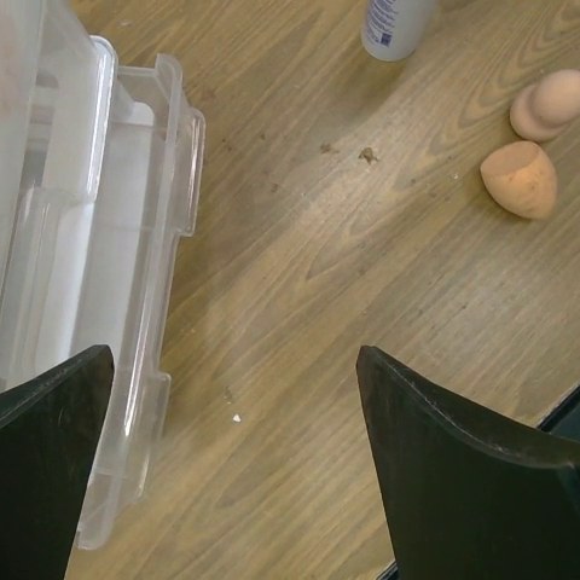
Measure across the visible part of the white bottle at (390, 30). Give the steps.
True size ~ 4.1 cm
Opposite edges: (363, 30), (423, 30)
Size in the image = 423 - 363 = 60 px
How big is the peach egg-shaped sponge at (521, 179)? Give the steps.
True size ~ 5.4 cm
Opposite edges: (505, 147), (541, 219)
Size in the image = sqrt((541 - 505)**2 + (219 - 147)**2) = 80 px
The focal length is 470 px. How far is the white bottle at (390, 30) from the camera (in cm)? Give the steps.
Depth = focal length * true size / size in the image = 470 * 4.1 / 60 = 32.1 cm
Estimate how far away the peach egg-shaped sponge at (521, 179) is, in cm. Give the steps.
Depth = focal length * true size / size in the image = 470 * 5.4 / 80 = 31.7 cm
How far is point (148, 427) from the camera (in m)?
0.345
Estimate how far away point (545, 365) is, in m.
0.326
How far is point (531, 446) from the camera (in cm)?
7.0
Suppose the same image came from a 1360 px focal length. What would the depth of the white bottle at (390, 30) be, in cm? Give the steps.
Depth = focal length * true size / size in the image = 1360 * 4.1 / 60 = 92.9 cm
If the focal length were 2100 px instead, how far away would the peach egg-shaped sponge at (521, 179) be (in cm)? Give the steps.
Depth = focal length * true size / size in the image = 2100 * 5.4 / 80 = 141.8 cm
